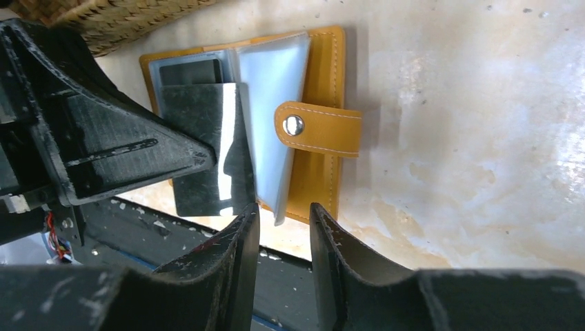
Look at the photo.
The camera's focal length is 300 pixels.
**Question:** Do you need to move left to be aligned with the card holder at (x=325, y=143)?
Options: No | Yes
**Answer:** No

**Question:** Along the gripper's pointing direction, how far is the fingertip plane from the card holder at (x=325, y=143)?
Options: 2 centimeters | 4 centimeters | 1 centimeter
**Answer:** 2 centimeters

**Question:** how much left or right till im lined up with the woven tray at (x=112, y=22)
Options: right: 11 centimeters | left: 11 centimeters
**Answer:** left: 11 centimeters

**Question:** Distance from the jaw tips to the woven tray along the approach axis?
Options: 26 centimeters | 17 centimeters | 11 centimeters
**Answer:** 11 centimeters

